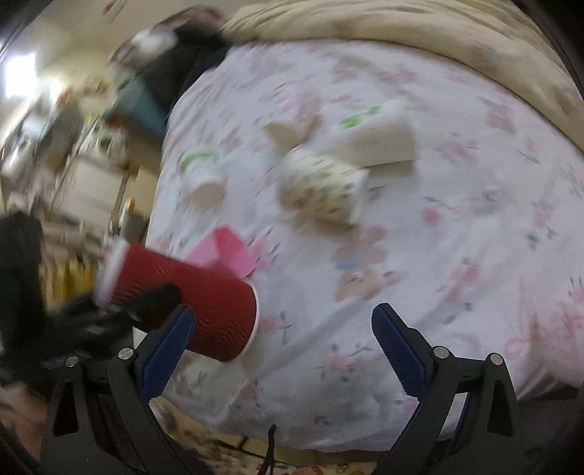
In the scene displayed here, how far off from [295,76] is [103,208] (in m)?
2.637

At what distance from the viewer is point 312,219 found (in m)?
0.244

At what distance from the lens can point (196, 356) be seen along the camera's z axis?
24.7 cm

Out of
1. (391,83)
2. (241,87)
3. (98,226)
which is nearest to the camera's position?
(391,83)

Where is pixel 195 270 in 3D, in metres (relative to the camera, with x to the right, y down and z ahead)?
(-0.066, 0.020, 0.160)

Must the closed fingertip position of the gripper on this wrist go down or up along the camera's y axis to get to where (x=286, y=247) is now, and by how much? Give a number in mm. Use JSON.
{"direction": "up", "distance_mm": 32}

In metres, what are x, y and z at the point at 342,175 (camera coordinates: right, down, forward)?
(0.050, -0.057, 0.179)

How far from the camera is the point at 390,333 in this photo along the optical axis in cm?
8.9

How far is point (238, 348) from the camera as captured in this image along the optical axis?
172 millimetres

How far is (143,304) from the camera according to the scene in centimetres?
11.1

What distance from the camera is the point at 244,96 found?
1.331 feet

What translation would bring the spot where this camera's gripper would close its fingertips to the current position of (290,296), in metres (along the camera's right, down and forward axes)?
(0.006, 0.018, 0.096)

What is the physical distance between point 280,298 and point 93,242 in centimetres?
252.0

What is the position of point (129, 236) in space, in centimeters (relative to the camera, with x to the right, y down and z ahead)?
(-111.8, -4.9, 136.5)

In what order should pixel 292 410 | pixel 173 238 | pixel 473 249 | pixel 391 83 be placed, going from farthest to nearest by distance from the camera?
pixel 173 238 > pixel 391 83 > pixel 292 410 > pixel 473 249

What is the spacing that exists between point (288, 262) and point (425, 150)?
7.83 inches

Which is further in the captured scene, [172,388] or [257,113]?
[257,113]

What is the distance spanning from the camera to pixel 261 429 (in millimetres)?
184

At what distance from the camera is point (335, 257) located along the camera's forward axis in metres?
0.214

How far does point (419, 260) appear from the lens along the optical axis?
0.171 metres

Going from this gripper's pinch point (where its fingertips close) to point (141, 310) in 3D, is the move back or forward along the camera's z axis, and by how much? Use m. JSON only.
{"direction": "back", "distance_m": 0.021}

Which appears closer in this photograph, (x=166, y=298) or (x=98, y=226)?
(x=166, y=298)

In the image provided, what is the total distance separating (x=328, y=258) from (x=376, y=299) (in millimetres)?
63

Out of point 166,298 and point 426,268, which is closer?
point 166,298

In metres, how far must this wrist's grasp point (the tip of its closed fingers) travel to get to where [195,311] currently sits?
0.067

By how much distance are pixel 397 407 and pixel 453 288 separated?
10.9cm

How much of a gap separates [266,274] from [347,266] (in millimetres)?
92
